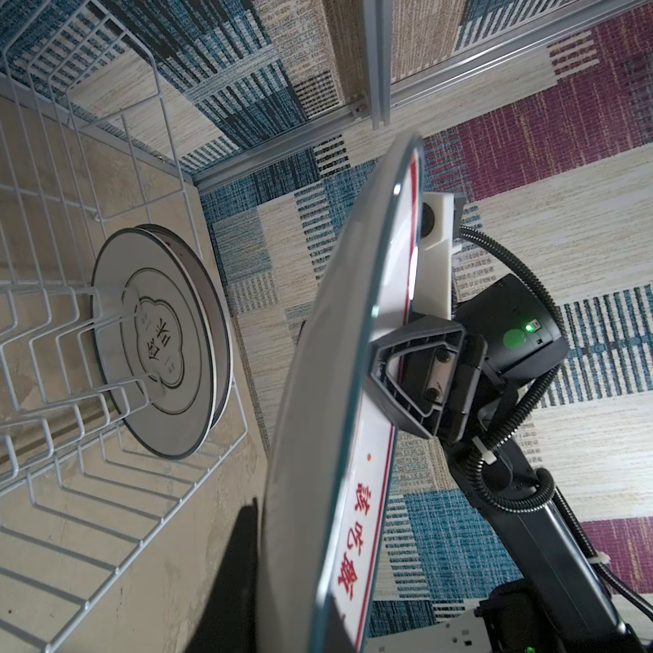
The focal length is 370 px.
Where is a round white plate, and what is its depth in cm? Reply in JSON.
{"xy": [157, 345], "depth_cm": 34.2}
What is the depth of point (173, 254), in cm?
30.5
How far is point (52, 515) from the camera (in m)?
0.309
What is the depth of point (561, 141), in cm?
60.3
